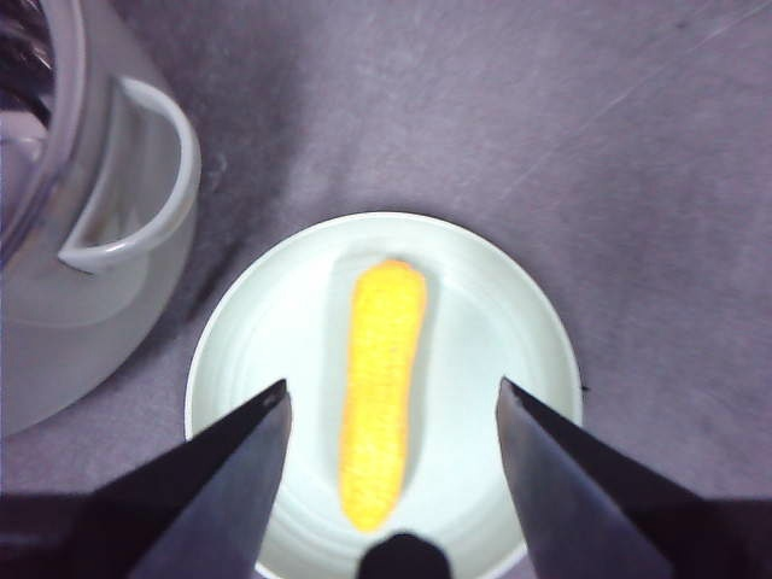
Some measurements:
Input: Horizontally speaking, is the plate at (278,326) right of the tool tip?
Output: No
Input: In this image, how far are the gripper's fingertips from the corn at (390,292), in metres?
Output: 0.143m
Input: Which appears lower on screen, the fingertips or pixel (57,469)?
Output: Pixel (57,469)
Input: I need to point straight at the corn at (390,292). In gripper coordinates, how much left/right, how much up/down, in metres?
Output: 0.002m left / 0.029m down
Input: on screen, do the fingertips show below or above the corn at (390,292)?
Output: Below
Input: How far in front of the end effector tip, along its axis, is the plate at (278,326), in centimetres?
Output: 16.0cm
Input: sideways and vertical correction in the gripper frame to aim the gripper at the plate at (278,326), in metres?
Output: 0.065m left / 0.057m down
